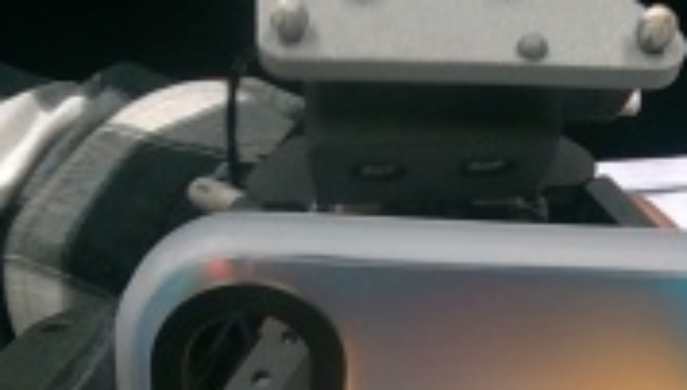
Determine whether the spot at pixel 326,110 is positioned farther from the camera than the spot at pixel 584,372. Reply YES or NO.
YES
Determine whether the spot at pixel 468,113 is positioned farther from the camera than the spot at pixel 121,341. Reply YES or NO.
YES
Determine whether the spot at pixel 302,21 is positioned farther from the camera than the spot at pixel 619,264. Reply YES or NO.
YES
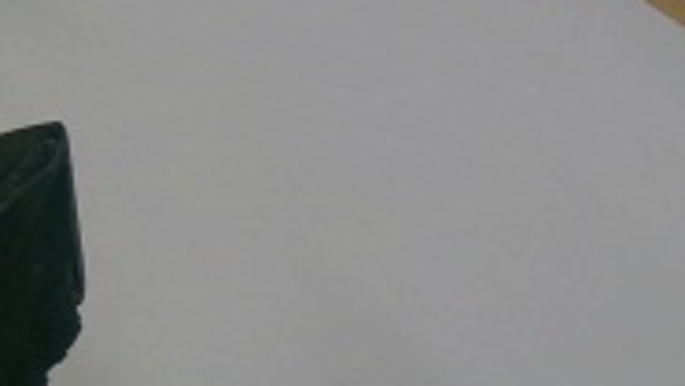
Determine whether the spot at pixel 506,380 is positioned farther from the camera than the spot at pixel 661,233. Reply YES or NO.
NO
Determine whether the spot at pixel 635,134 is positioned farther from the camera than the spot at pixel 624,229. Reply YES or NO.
YES
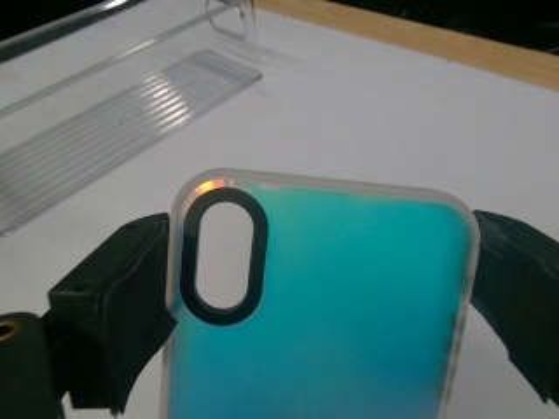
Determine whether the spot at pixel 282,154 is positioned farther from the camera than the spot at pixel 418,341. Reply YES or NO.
YES
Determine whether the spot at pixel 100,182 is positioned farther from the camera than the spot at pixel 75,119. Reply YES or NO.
NO
